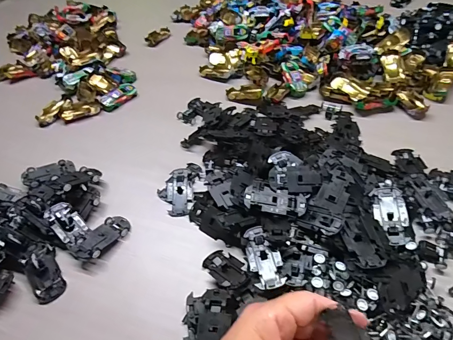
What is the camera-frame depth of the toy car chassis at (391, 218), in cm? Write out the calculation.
Opposite edges: (384, 183), (397, 246)
Actual size parallel to the image plane ≈ 6.7 cm
Size in the image = sqrt((397 - 384)^2 + (246 - 183)^2) = 64 px
Focal length ≈ 330 px
Distance from the camera = focal length * actual size / size in the image = 330 * 6.7 / 64 = 34.5 cm
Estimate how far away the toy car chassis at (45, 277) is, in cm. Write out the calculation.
Opposite edges: (32, 244), (55, 300)
Actual size parallel to the image plane ≈ 6.3 cm
Size in the image = sqrt((55 - 32)^2 + (300 - 244)^2) = 61 px
Distance from the camera = focal length * actual size / size in the image = 330 * 6.3 / 61 = 34.1 cm
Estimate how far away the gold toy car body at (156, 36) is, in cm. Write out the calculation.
Opposite edges: (147, 44), (169, 29)
Actual size parallel to the image plane ≈ 5.7 cm
Size in the image = sqrt((169 - 147)^2 + (44 - 29)^2) = 27 px
Distance from the camera = focal length * actual size / size in the image = 330 * 5.7 / 27 = 69.7 cm
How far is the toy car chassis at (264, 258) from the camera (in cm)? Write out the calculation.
Opposite edges: (256, 226), (271, 289)
Actual size parallel to the image plane ≈ 6.3 cm
Size in the image = sqrt((271 - 256)^2 + (289 - 226)^2) = 65 px
Distance from the camera = focal length * actual size / size in the image = 330 * 6.3 / 65 = 32.0 cm
